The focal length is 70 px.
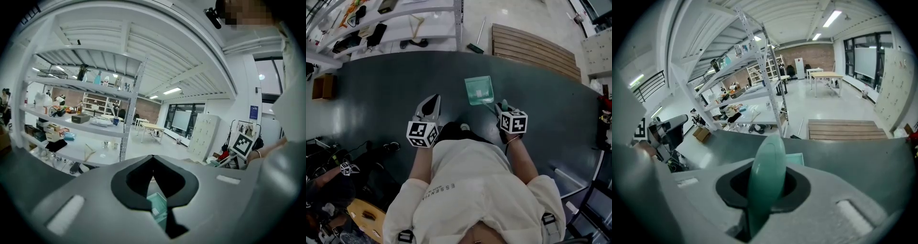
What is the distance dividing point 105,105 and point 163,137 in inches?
189.40

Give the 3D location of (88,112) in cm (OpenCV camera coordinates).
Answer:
(-458.9, -60.5, 415.6)

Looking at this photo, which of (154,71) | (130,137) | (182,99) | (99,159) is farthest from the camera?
(182,99)

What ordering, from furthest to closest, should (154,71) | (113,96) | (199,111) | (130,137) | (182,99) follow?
(182,99)
(199,111)
(130,137)
(154,71)
(113,96)

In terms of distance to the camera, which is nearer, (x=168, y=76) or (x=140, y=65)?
(x=140, y=65)

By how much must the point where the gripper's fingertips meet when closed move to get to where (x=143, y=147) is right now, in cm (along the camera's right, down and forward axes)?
(-37.9, 96.6, 255.7)

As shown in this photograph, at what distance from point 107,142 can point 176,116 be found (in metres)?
4.772

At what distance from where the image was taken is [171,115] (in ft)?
17.523

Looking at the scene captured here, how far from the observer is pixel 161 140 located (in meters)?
3.370

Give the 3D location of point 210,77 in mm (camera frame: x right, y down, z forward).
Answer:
(1872, -1394, 1767)

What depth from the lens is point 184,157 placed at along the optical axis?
248.6 centimetres

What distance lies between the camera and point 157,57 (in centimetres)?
163.0

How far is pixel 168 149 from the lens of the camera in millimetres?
2913

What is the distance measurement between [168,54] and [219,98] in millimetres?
2812

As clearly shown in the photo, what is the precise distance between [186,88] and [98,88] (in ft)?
11.606

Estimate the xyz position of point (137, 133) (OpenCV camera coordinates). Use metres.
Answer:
(-0.821, 0.699, 3.768)

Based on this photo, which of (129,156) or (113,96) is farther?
(129,156)

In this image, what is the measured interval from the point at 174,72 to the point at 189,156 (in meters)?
3.241

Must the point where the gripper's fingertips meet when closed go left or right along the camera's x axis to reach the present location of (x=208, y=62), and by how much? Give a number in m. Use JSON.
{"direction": "right", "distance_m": 1.125}

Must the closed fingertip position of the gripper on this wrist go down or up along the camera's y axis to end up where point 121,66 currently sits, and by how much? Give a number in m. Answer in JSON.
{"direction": "up", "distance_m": 0.831}

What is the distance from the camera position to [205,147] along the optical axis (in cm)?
234.9

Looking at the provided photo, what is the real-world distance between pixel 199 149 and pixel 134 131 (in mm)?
3551

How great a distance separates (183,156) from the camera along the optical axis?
2538mm

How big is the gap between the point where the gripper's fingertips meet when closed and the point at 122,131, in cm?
74.0

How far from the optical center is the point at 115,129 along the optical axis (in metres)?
0.747

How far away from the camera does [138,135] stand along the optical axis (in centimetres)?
375.0

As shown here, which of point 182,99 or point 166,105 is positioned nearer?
point 182,99
